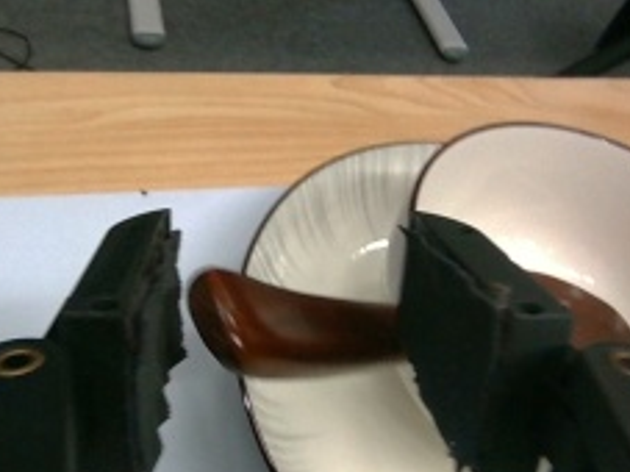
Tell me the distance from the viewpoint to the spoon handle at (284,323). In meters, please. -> The picture puts the spoon handle at (284,323) at a depth of 0.087 m.
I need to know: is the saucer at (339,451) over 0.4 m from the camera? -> no
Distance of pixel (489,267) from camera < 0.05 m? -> no
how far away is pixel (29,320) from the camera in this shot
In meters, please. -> Pixel (29,320) is at a depth of 0.185 m.
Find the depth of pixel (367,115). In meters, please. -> Pixel (367,115) appears at a camera distance of 0.332 m.
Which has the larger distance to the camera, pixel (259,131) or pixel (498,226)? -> Of pixel (259,131) and pixel (498,226), the one with the larger depth is pixel (259,131).
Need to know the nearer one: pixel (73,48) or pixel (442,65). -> Out of pixel (73,48) and pixel (442,65), closest to the camera is pixel (73,48).
